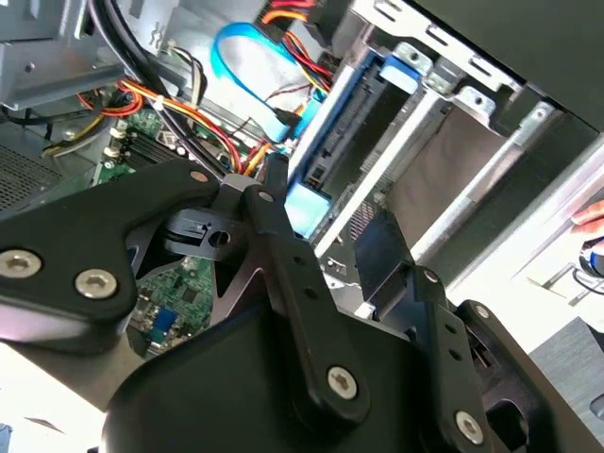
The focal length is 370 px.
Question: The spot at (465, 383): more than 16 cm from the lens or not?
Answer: No.

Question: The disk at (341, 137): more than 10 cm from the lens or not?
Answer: Yes.

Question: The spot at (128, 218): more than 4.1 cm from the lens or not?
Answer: Yes.

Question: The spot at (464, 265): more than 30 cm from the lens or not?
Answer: No.

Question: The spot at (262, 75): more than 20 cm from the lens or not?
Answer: Yes.

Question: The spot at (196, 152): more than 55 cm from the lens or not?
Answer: No.

